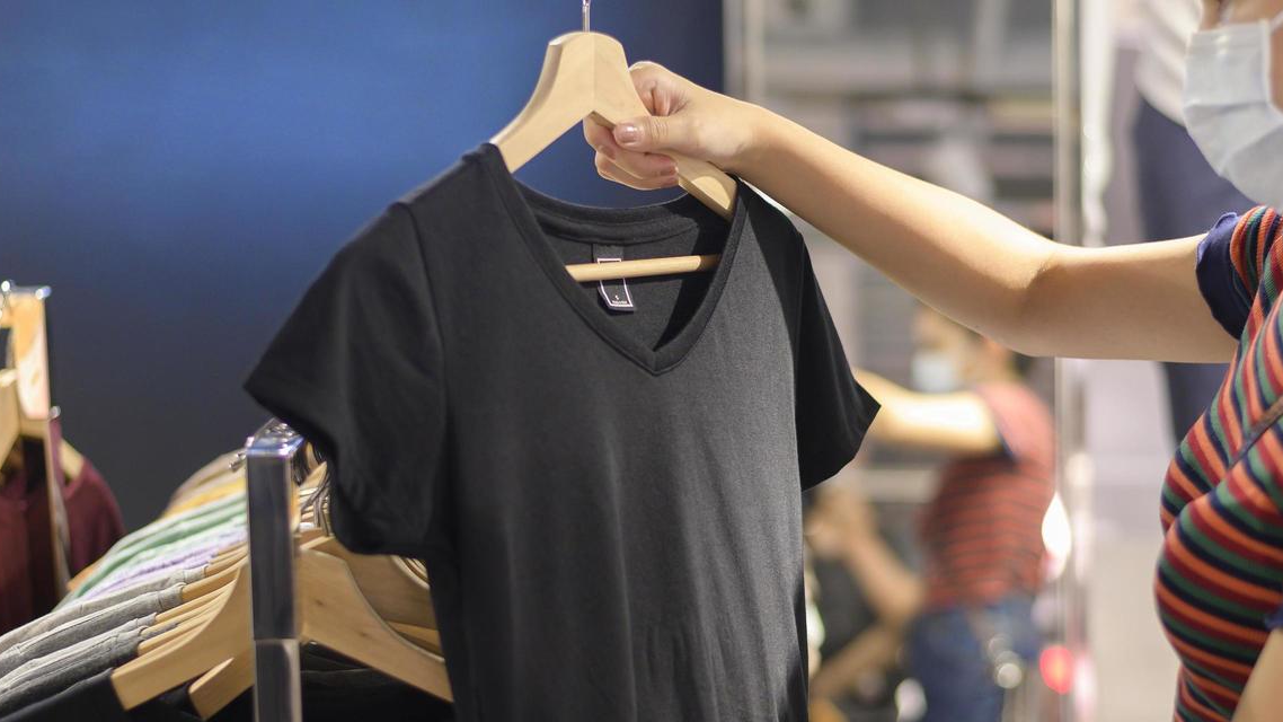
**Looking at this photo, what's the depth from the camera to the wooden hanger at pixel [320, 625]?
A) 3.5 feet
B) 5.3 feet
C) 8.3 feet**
C

